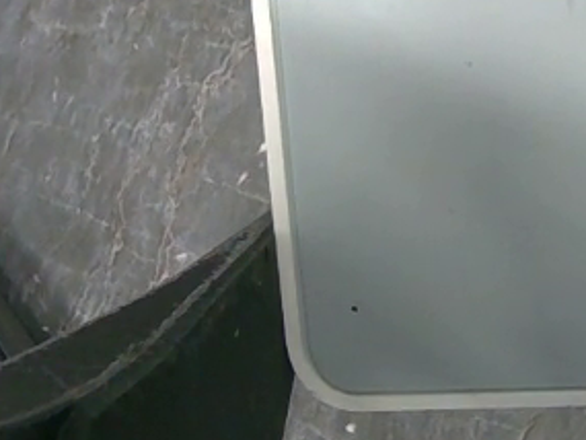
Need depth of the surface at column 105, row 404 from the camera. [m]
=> 0.086
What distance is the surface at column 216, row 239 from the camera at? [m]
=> 0.272
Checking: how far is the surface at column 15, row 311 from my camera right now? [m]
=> 0.312
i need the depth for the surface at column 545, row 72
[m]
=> 0.116
